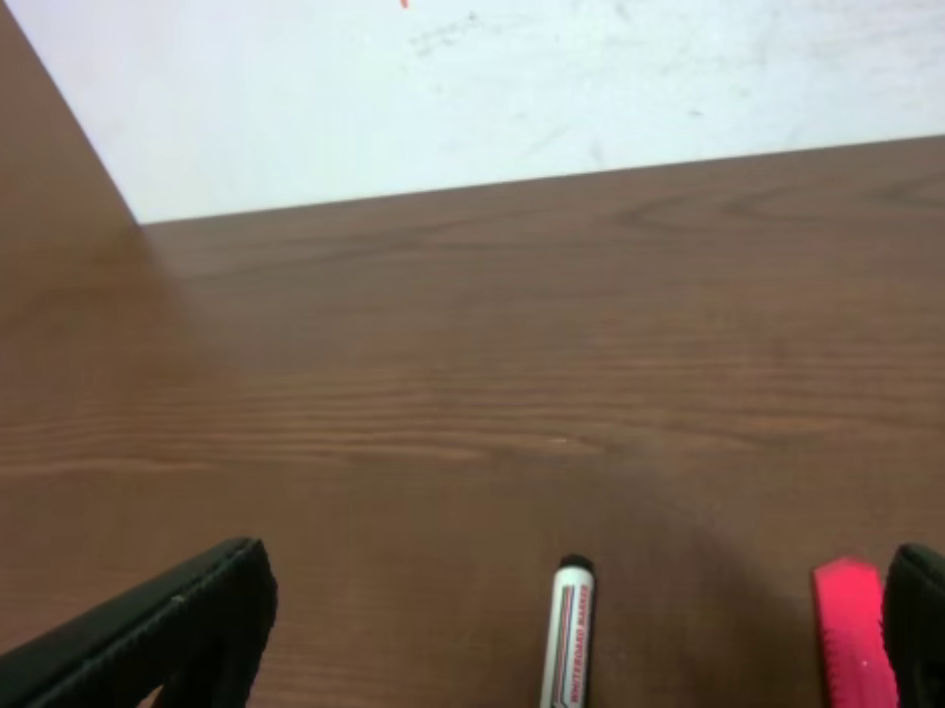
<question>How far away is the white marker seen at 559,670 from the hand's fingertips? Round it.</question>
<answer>16 cm</answer>
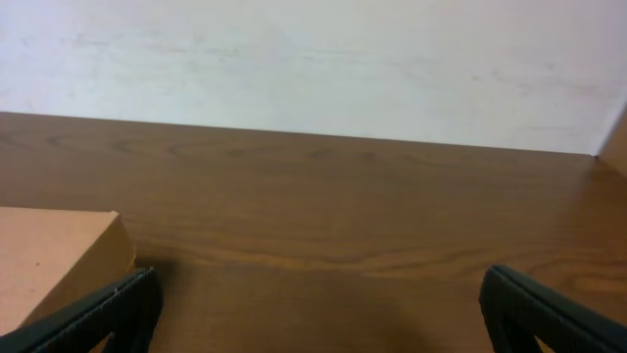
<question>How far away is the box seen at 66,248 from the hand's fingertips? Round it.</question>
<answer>17 cm</answer>
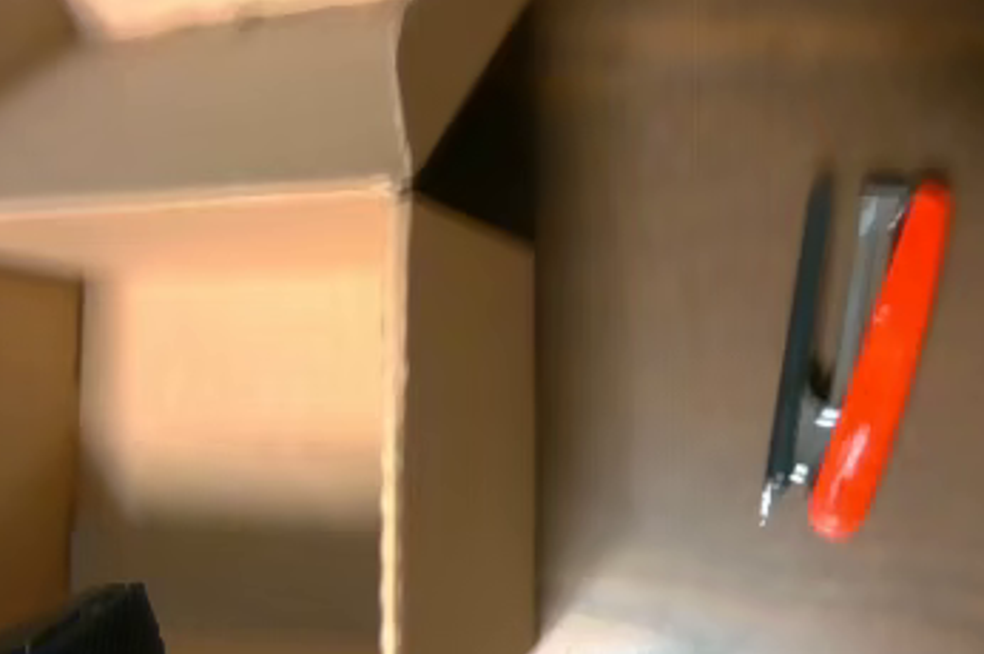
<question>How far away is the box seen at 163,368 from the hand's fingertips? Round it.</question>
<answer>30 cm</answer>
